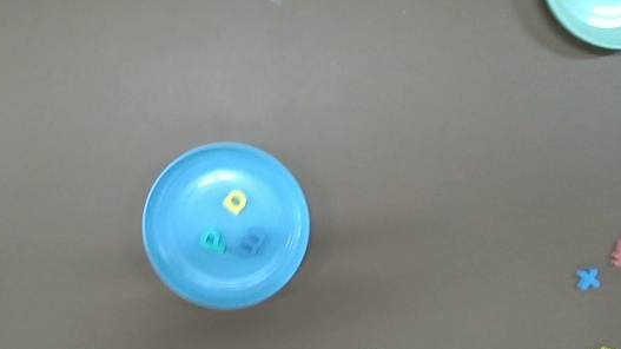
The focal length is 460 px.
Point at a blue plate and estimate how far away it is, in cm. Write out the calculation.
Position in the image: (226, 213)
Edges: (143, 225), (309, 225)
Size in pixels = 309 - 143 = 166 px
Real size ≈ 19.7 cm
Distance from the camera = focal length × real size / size in pixels = 460 × 19.7 / 166 = 54.6 cm
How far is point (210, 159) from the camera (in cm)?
54.8
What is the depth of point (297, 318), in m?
0.58
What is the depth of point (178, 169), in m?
0.54
